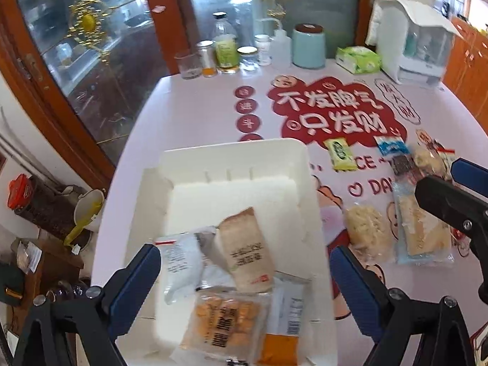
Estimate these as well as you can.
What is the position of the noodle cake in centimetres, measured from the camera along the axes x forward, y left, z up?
(27.1, -17.7, -6.2)

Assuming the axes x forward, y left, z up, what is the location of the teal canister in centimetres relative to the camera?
(52.3, -19.4, 40.6)

